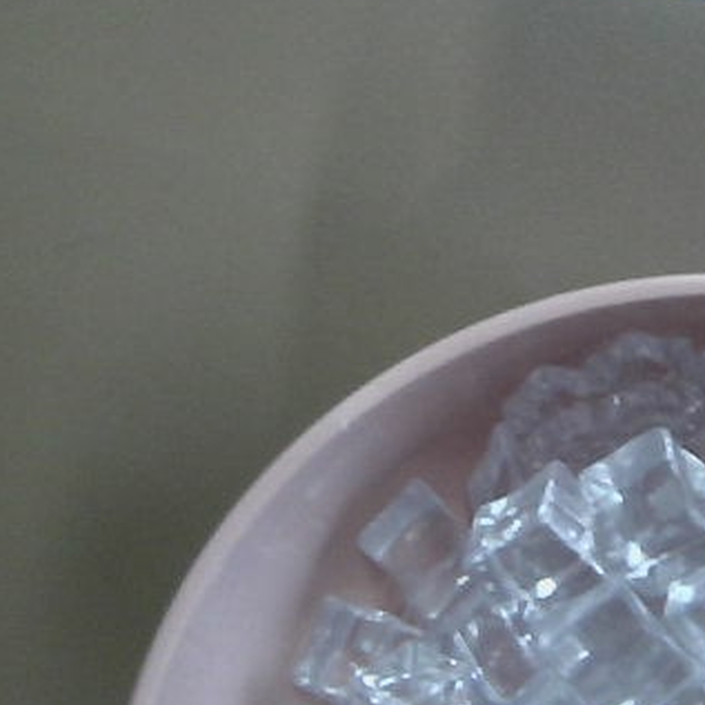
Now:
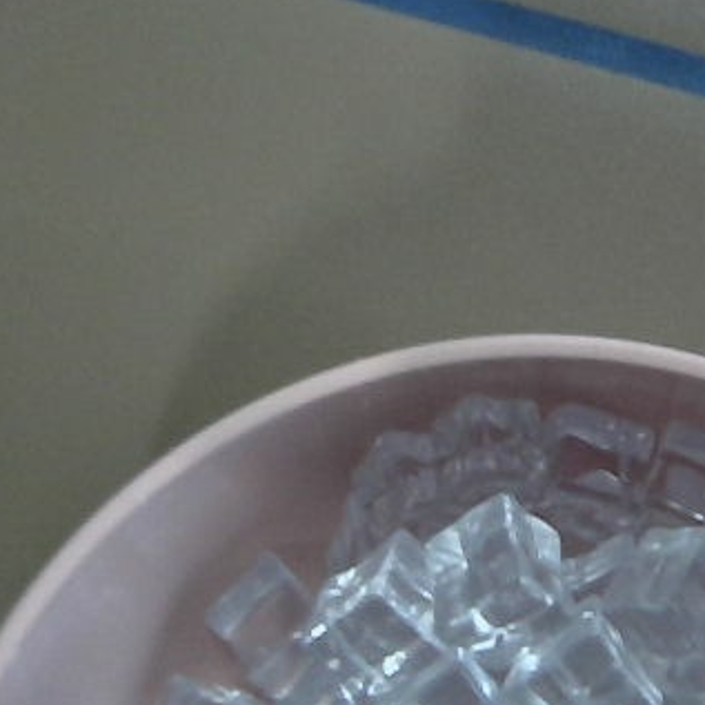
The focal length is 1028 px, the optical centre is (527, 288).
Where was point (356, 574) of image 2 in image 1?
[510, 504]
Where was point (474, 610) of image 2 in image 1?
[632, 541]
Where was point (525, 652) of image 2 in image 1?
[678, 582]
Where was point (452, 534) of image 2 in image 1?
[602, 467]
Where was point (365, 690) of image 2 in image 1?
[521, 613]
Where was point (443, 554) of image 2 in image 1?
[595, 486]
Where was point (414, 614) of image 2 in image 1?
[575, 544]
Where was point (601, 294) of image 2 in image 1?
out of view
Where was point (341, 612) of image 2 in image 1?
[500, 541]
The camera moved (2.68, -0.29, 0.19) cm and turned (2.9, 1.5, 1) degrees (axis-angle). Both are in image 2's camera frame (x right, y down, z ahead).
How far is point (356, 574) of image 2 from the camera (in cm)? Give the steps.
Match in image 1: (510, 504)
Lens distortion: small
With the camera's turn undone = (510, 504) rotated by (-2.9, -1.5, -1) degrees = (487, 560)
Shift in x = 487 − 356 = 131 px
Pixels from centre = 487 − 527 = -40 px
Depth = (focal length × move right − pixels from centre × move ahead) ÷ shift = (1028 × 2.68 − (-40) × 0.19) ÷ 131 = (2755.04 − (-7.6)) ÷ 131 = 2762.64 ÷ 131 = 21.1 cm
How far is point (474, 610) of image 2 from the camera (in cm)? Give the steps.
Match in image 1: (632, 541)
Lens distortion: small
With the camera's turn undone = (632, 541) rotated by (-2.9, -1.5, -1) degrees = (611, 595)
Shift in x = 611 − 474 = 137 px
Pixels from centre = 611 − 527 = 84 px
Depth = (focal length × move right − pixels from centre × move ahead) ÷ shift = (1028 × 2.68 − 84 × 0.19) ÷ 137 = (2755.04 − 15.96) ÷ 137 = 2739.08 ÷ 137 = 20.0 cm
